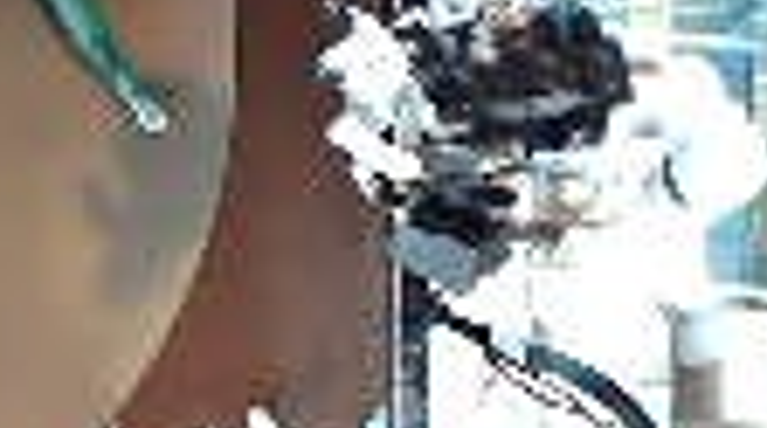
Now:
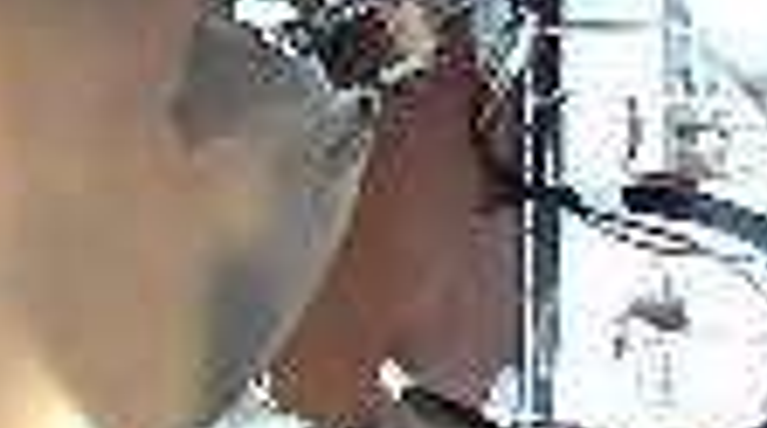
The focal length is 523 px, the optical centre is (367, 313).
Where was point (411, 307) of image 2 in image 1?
[278, 357]
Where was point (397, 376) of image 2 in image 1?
[266, 425]
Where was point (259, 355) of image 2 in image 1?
[105, 410]
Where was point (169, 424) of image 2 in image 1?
out of view
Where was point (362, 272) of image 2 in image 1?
[230, 319]
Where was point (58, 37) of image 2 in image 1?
out of view
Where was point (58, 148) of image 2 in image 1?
out of view
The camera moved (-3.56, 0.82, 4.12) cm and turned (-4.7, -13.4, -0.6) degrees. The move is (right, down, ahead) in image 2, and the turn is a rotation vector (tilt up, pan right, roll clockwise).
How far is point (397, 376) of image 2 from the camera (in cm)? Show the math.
Same point in image 1: (266, 425)
Lens distortion: small
Without the rotation = (266, 425) rotated by (4.7, 13.4, 0.6) degrees = (389, 379)
Disparity in x = 389 - 397 = -8 px, too small to triangulate
Depth: about 217.0 cm
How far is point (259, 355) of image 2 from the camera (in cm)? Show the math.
Same point in image 1: (105, 410)
Lens distortion: too large to triangulate
Depth: about 48.9 cm
